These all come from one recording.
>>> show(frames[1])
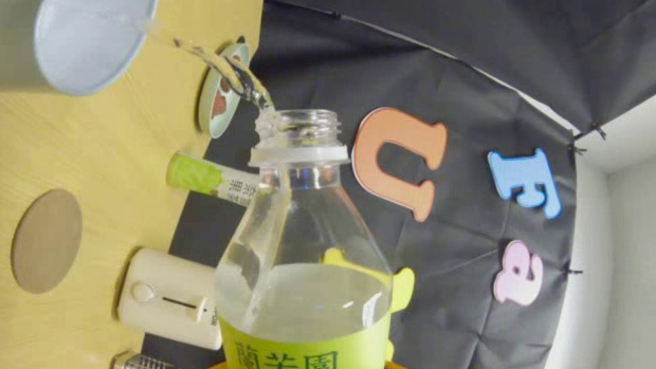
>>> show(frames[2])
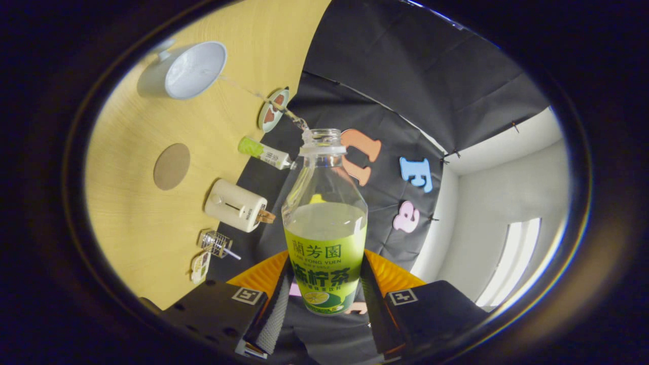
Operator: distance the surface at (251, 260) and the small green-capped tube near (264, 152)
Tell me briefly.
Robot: About 57.8 centimeters.
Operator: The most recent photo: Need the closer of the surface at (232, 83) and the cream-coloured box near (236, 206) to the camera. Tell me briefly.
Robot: The surface at (232, 83).
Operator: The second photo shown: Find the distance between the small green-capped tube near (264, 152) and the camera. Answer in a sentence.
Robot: The depth is 53.3 centimeters.
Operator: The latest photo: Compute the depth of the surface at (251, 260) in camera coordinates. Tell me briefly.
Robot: Looks like 64.4 centimeters.
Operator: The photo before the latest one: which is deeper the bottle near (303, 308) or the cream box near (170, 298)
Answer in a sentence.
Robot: The farther one is the cream box.
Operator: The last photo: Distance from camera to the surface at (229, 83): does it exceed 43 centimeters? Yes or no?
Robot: No.
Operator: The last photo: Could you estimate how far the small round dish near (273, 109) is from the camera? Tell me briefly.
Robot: Approximately 58.2 centimeters.
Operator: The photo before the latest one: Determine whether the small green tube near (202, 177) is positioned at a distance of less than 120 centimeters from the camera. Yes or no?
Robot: Yes.
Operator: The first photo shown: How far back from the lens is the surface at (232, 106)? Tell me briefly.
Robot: Somewhere near 73.9 centimeters.
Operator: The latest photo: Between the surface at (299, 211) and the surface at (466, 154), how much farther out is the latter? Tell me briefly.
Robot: Roughly 103.6 centimeters.
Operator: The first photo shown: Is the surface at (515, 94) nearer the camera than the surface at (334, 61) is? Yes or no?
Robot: No.
